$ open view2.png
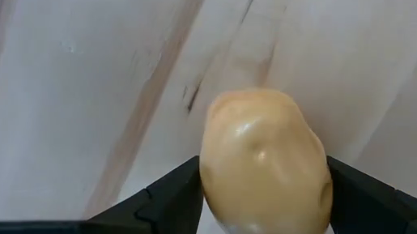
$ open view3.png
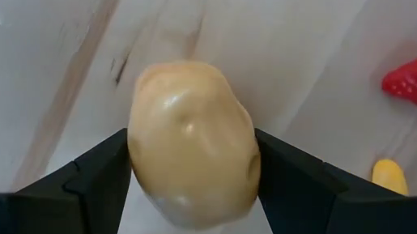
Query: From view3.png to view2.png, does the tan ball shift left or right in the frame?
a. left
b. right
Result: b
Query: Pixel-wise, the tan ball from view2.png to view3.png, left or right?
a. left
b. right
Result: a
